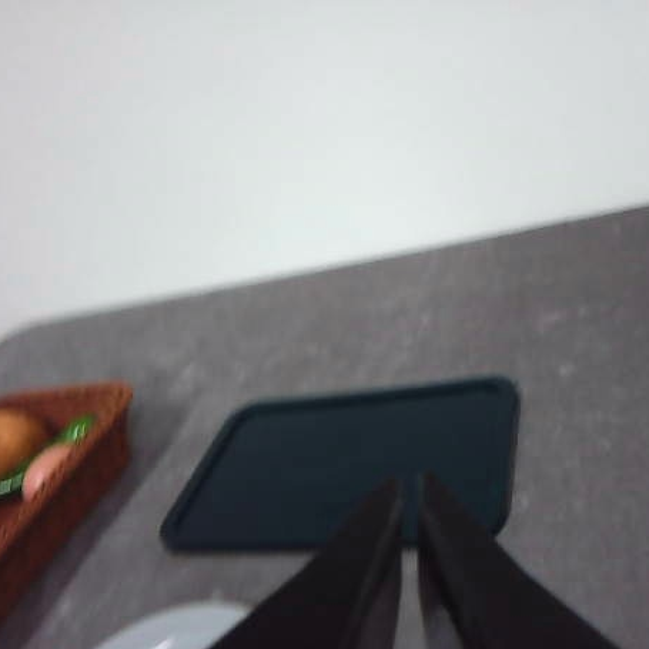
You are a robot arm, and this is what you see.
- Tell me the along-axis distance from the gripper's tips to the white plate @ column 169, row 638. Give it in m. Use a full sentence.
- The white plate @ column 169, row 638 lies ahead of the gripper tips, along the gripper axis, by 0.206 m.
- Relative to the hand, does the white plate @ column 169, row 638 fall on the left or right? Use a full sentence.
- Horizontally, the white plate @ column 169, row 638 is offset from the gripper to the left.
